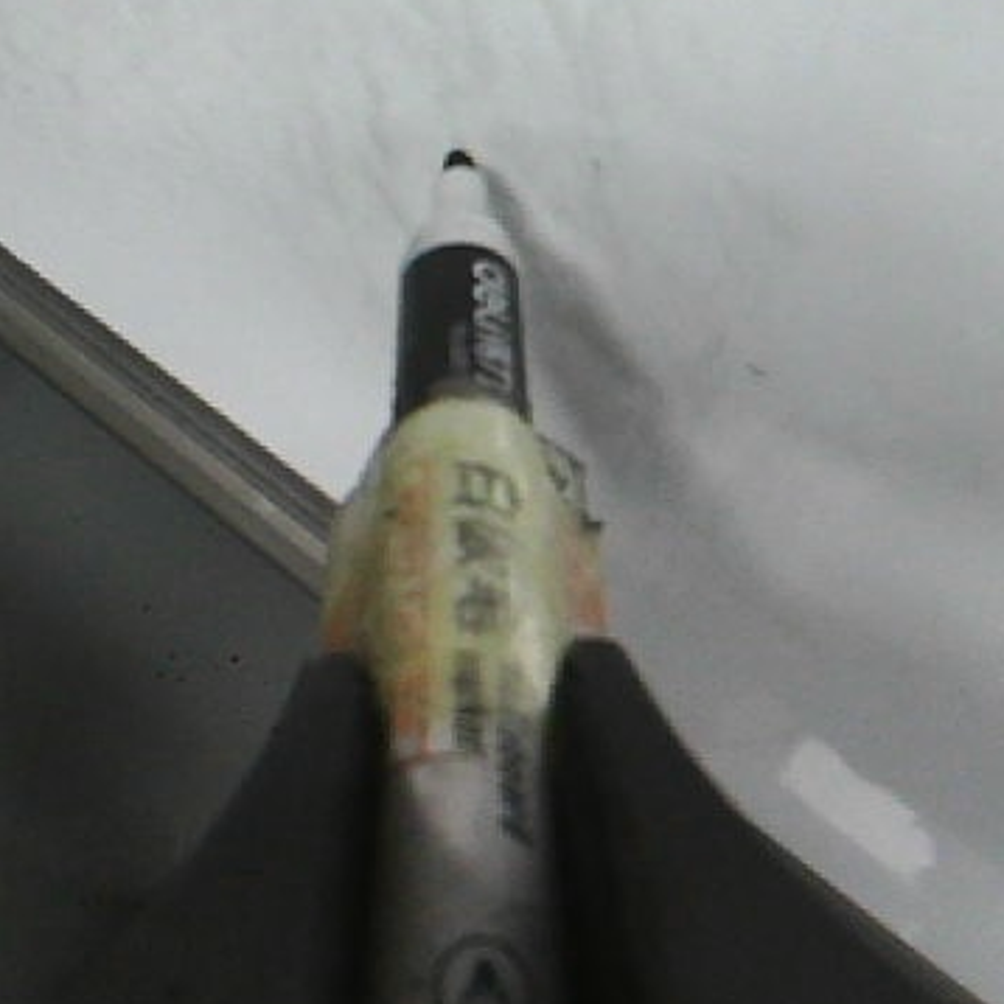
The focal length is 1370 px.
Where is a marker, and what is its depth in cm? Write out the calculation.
Pixel: (464, 565)
Endpoints: (323, 618), (601, 618)
Apparent size = 601 - 323 = 278 px
Actual size ~ 2.5 cm
Distance from the camera = focal length * actual size / apparent size = 1370 * 2.5 / 278 = 12.3 cm
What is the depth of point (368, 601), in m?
0.119
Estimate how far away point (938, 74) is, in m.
0.149
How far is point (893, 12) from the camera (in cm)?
15.0
